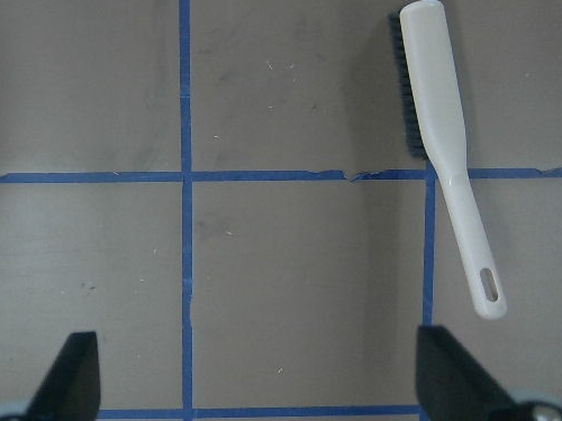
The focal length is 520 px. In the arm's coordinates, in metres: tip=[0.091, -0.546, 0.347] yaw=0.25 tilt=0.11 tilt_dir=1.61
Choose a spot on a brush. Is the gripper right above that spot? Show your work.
Brush: at (420, 36)
Going straight down, the gripper lands at: (223, 213)
Gap right in the image: about 0.173 m
Gap up in the image: about 0.158 m
Image right, in the arm's axes = (cos(yaw), sin(yaw)) = (cos(0.25), sin(0.25)) = (0.969, 0.247)
Image up, in the arm's axes = (-sin(yaw), cos(yaw)) = (-0.247, 0.969)
Move = gap right * image right + gap up * image up = 0.173 * (0.969, 0.247) + 0.158 * (-0.247, 0.969) = (0.129, 0.196) m
New position = tip + move = (0.091, -0.546) + (0.129, 0.196) = (0.220, -0.350) m
Length of the move = sqrt(0.129^2 + 0.196^2) = 0.235 m
Lined up (within 0.02 m)? 0.235 >= 0.02, so no
